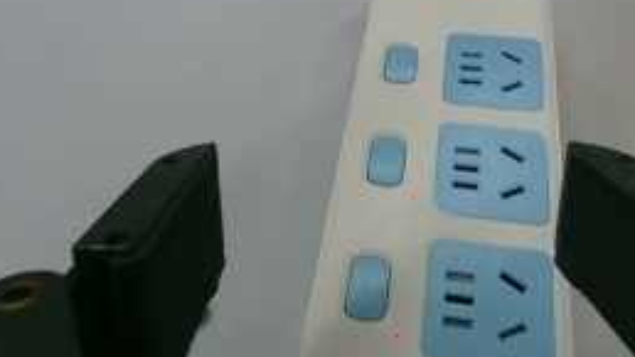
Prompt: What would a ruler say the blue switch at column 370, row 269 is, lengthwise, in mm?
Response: 18 millimetres.

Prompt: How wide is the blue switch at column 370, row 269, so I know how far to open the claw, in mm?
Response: 11 millimetres.

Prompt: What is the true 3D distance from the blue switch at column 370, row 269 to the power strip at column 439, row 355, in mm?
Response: 29 millimetres.

